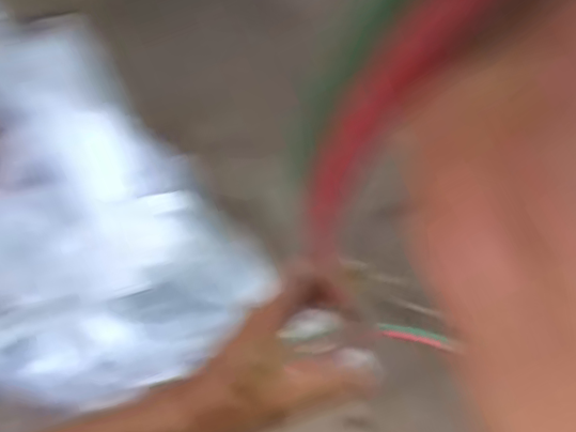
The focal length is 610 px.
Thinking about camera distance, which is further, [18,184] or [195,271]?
[18,184]

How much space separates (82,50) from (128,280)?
566 millimetres

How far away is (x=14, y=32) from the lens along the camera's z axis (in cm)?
178.4

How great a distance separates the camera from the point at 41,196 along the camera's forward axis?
1464mm

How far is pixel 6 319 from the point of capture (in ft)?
4.281

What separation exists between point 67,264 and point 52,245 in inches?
2.79

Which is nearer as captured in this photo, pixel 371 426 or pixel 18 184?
pixel 371 426

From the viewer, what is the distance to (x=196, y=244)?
1284mm

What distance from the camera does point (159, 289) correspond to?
128.0cm

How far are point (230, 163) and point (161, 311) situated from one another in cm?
55.5

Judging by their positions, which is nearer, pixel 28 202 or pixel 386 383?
pixel 386 383

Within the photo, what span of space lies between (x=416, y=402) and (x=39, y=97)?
1.181 meters

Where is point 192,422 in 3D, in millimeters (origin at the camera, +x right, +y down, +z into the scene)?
(-57, 124, 370)

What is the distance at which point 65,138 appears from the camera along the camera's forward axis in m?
1.496

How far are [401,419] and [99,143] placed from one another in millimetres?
943

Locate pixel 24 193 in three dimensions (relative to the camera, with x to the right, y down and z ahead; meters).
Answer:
(-0.621, -0.054, 1.468)

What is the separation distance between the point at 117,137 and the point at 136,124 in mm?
66

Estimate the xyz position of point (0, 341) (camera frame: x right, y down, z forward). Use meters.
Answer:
(-0.590, 0.258, 1.280)

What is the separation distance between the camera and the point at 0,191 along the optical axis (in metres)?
1.460

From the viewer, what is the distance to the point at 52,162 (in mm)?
1477

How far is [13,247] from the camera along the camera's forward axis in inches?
55.86
